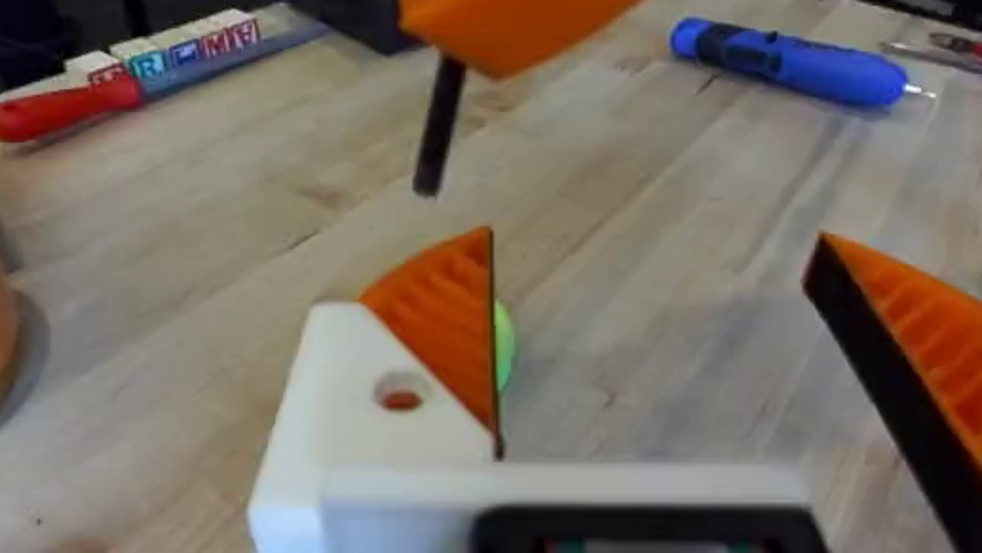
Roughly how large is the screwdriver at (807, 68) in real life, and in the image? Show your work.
True span ≈ 25.0 cm
Edges: (670, 39), (934, 95)
Span in the image = √((934 - 670)² + (95 - 39)²) = 270 px
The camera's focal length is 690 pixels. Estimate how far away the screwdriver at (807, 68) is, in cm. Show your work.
Distance = focal length · true span / span in the image = 690 · 25.0 / 270 = 63.9 cm
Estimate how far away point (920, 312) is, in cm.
13.4
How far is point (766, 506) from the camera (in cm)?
12.3
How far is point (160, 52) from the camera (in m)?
0.569
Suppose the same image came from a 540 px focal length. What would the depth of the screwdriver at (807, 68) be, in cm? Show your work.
Distance = focal length · true span / span in the image = 540 · 25.0 / 270 = 50.0 cm
